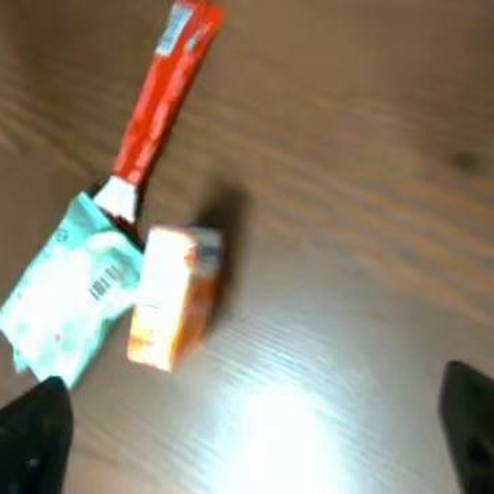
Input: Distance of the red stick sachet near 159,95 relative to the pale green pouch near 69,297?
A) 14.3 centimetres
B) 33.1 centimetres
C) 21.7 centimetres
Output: A
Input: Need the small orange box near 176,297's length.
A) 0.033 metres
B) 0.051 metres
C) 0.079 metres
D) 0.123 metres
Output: C
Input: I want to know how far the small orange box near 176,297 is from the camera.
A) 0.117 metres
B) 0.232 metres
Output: B
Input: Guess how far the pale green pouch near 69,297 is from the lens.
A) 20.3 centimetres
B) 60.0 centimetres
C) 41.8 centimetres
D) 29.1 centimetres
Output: D
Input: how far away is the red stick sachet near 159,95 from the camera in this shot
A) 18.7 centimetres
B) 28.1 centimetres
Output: B
